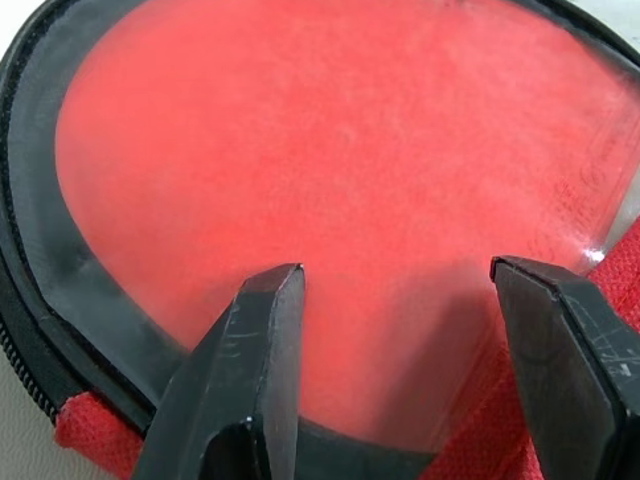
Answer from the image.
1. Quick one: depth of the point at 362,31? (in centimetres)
16.2 centimetres
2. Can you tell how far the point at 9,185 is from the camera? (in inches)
4.2 inches
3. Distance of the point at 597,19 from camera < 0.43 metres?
Yes
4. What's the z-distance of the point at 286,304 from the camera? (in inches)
3.3 inches
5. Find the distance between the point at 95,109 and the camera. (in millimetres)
127 millimetres
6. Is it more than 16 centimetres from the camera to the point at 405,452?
No
